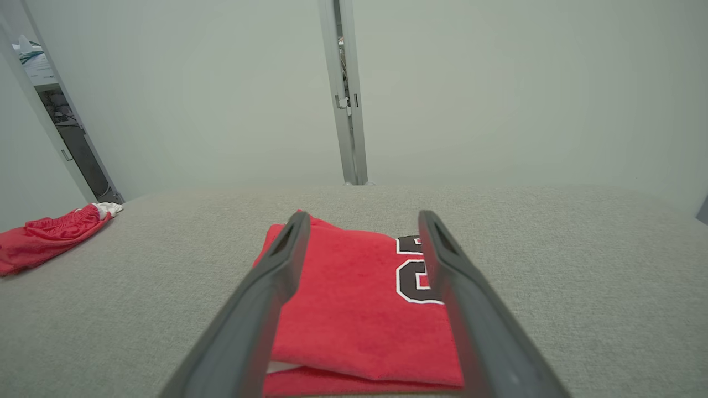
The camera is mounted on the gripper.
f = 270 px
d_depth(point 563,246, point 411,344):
10.4cm
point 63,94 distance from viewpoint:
95.0cm
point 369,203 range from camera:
44.5cm
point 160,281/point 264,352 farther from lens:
Point 160,281
